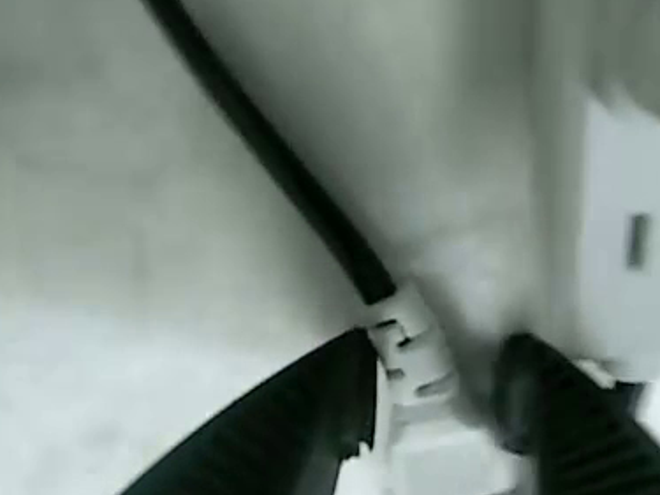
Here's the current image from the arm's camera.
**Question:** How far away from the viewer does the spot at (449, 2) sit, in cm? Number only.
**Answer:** 9.0

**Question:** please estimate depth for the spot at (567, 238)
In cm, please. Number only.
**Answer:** 9.3

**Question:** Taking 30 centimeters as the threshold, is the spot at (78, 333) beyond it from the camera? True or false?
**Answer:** False

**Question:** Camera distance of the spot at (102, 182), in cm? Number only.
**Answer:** 10.9

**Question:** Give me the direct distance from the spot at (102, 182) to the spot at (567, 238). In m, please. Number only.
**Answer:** 0.061

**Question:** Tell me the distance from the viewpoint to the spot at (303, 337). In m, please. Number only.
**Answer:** 0.116

